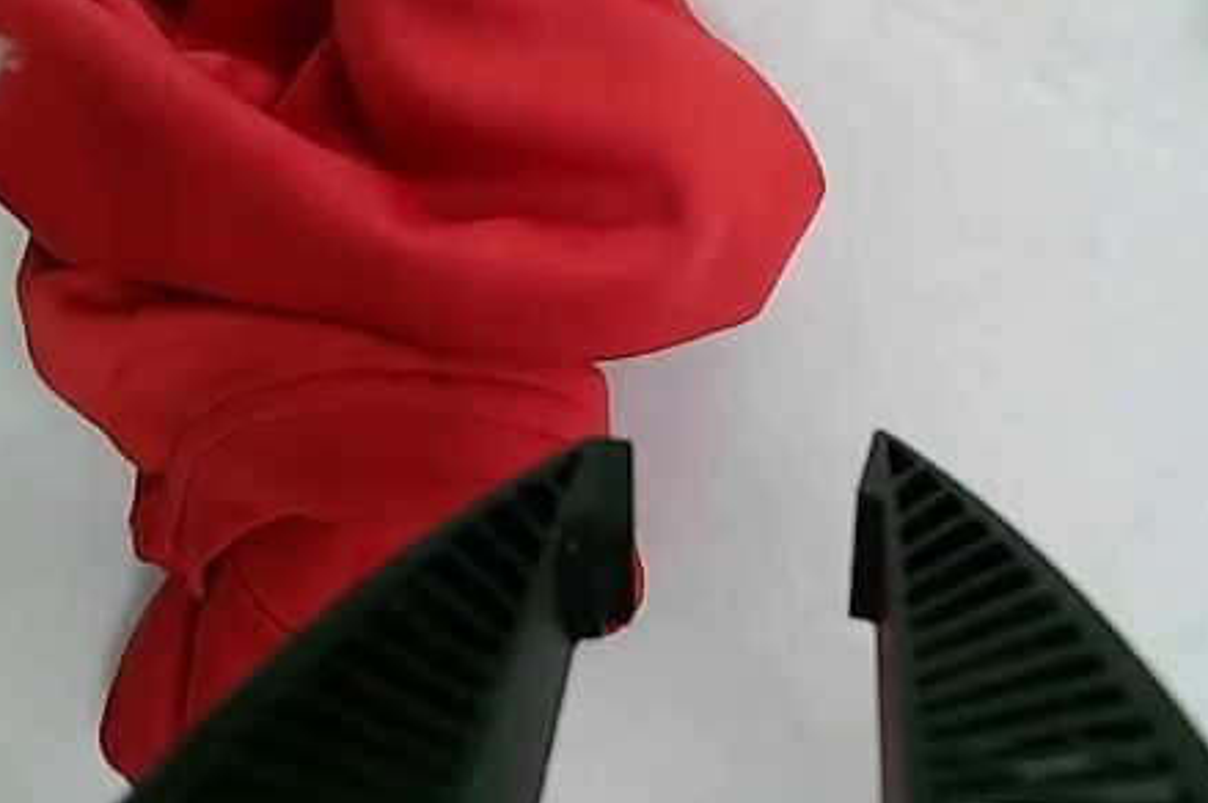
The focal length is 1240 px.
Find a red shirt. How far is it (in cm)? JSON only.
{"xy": [394, 169], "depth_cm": 20.6}
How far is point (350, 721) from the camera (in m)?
0.09
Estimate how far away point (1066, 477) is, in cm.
24.2
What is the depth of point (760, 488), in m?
0.25
